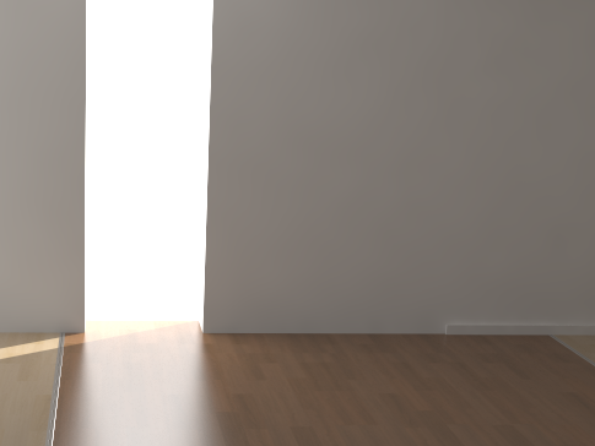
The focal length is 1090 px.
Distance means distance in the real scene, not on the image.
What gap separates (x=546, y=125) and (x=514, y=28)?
1.99ft

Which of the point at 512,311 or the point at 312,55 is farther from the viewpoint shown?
the point at 512,311

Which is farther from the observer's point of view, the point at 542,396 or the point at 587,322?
the point at 587,322

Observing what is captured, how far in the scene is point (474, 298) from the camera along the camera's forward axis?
6726mm

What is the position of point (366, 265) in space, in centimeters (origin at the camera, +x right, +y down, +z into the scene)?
(41, 26, 657)

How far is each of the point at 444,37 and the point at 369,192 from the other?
3.24 ft

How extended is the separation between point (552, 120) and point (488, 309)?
120 centimetres

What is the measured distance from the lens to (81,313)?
6.31 metres

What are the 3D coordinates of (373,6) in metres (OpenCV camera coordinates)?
(0.43, -1.23, 6.31)

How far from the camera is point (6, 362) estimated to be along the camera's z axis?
5.69 m

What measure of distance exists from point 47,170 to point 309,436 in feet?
7.67

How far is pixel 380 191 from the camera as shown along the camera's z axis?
6.51m

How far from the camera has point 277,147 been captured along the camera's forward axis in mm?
6351

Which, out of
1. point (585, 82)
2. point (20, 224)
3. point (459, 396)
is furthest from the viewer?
point (585, 82)

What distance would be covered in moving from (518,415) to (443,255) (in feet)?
5.15

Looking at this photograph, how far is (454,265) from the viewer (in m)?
6.67

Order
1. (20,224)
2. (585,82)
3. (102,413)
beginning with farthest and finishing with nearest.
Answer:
1. (585,82)
2. (20,224)
3. (102,413)

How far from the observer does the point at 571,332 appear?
6.86 meters

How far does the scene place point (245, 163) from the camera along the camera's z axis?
6.34 meters

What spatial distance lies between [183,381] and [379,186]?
1777 mm

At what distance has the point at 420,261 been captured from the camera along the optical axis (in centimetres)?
663

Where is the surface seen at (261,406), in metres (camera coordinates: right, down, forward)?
(-0.17, 0.89, 5.21)
